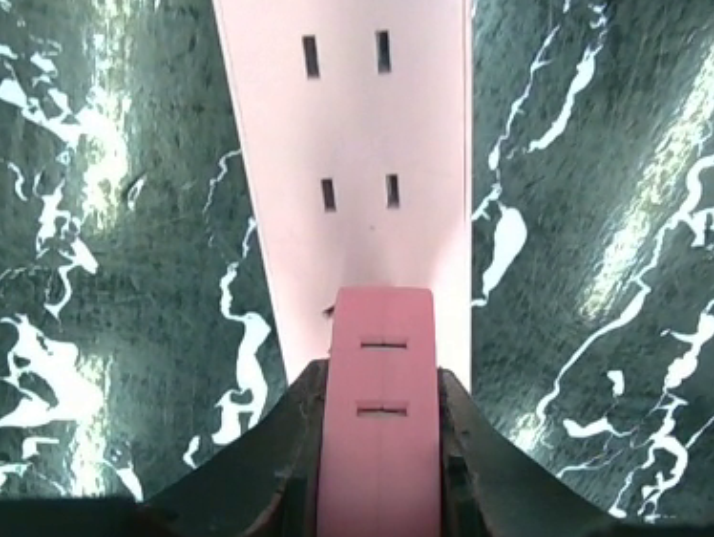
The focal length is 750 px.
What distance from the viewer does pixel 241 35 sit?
0.427ft

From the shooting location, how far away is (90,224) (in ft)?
0.599

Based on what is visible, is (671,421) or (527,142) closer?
(527,142)

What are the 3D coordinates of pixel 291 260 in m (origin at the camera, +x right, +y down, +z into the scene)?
(-0.014, -0.002, 0.158)

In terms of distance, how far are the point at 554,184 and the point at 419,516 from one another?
0.106 metres

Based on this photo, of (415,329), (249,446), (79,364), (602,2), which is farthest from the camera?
(79,364)

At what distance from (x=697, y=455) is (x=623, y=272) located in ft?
0.289

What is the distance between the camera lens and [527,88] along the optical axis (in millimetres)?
166

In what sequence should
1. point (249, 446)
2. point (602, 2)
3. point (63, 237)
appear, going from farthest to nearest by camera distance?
point (63, 237) → point (602, 2) → point (249, 446)

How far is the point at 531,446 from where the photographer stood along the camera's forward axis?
23.6 centimetres

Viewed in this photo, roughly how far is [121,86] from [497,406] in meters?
0.138

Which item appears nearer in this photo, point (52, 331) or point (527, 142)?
point (527, 142)

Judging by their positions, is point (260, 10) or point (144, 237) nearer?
point (260, 10)

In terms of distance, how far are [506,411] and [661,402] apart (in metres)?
0.049

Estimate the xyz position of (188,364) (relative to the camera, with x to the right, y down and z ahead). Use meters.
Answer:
(-0.047, 0.027, 0.210)

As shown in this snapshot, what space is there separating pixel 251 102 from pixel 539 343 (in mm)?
114

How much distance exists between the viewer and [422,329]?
123 millimetres

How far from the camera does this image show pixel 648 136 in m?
0.174

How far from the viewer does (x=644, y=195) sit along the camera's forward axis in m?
0.183

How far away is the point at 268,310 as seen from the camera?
200mm

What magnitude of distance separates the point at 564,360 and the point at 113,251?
128mm

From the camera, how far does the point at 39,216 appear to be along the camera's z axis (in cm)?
18.1

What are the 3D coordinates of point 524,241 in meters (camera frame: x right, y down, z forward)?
(0.043, -0.007, 0.190)
